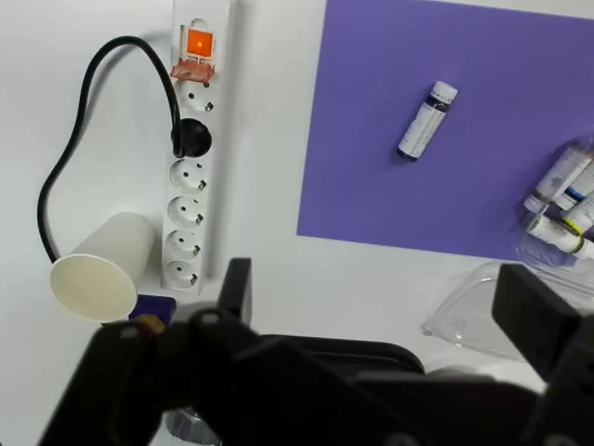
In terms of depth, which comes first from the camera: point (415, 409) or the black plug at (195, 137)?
point (415, 409)
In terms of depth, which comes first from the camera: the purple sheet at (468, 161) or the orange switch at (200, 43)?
the orange switch
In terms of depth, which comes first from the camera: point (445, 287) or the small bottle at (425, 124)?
the small bottle at (425, 124)
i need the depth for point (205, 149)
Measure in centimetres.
45.1 centimetres
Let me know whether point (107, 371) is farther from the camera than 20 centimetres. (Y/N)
N
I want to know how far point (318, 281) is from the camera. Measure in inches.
22.6 inches
